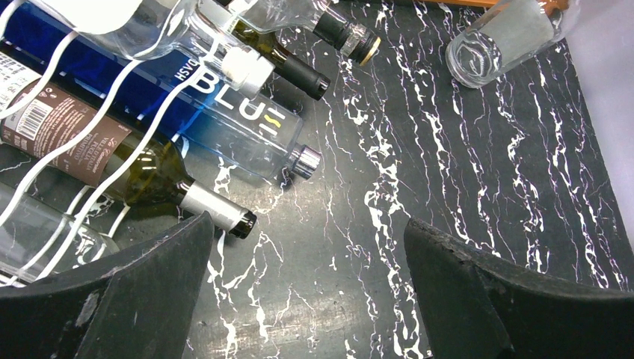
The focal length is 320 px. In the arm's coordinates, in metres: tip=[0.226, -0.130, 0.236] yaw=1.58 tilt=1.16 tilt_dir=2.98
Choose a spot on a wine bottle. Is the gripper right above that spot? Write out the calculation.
Wine bottle: pixel (157, 182)
Where the gripper would land: (235, 247)
Offset right in the image: about -0.080 m
Offset up in the image: about 0.051 m
Image right, in the arm's axes = (cos(yaw), sin(yaw)) = (cos(1.58), sin(1.58)) = (-0.009, 1.000)
Image up, in the arm's axes = (-sin(yaw), cos(yaw)) = (-1.000, -0.009)
Move = offset right * image right + offset up * image up = -0.080 * (-0.009, 1.000) + 0.051 * (-1.000, -0.009) = (-0.050, -0.080) m
Target = tip + move = (0.226, -0.130) + (-0.050, -0.080) = (0.176, -0.210) m
Length of the move = sqrt((-0.050)^2 + (-0.080)^2) = 0.094 m
Lined up (within 0.02 m)? 0.094 >= 0.02, so no
